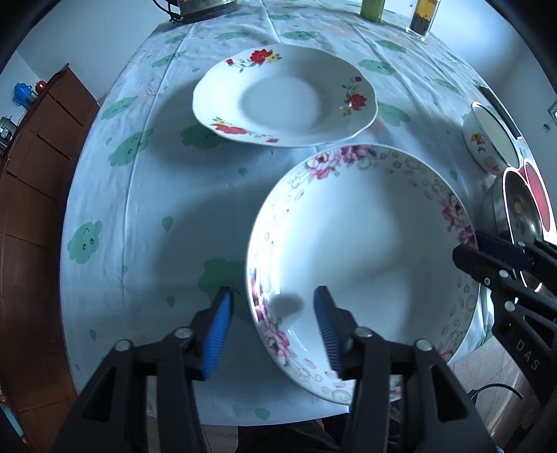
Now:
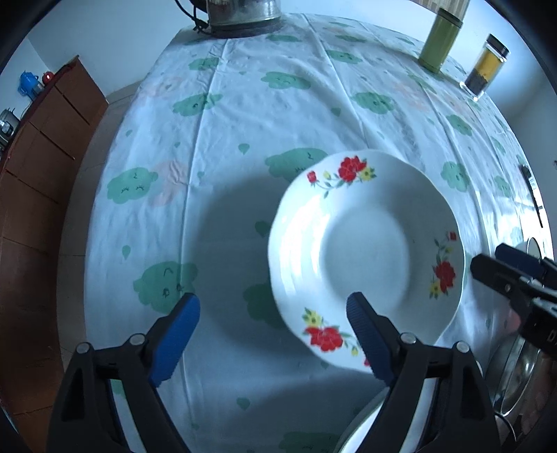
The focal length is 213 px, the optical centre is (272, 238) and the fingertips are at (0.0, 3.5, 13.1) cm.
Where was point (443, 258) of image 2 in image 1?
[352, 93]
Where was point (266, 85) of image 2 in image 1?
[216, 40]
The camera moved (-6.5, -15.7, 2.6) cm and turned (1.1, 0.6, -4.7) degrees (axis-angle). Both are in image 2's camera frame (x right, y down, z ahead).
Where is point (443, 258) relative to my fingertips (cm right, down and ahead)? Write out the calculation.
In image 1: (352, 93)
Lens distortion: too large to triangulate
Depth ~ 14.9 cm
Right of the camera ~ 15.7 cm
Down from the camera ~ 1.8 cm
Offset = (right, down, depth) - fingertips = (15.7, 1.8, 14.9) - (0.0, 3.5, 13.1) = (15.7, -1.7, 1.8) cm
Would the fingertips close on that exact spot? no
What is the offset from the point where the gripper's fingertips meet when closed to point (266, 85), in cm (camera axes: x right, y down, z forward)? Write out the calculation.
In image 1: (216, 40)
Lens distortion: too large to triangulate
Depth ~ 22.7 cm
Right of the camera ~ -0.9 cm
Down from the camera ~ -19.9 cm
Offset = (right, down, depth) - fingertips = (-0.9, -19.9, 22.7) - (0.0, 3.5, 13.1) = (-0.9, -23.4, 9.6) cm
Would the fingertips close on that exact spot? no
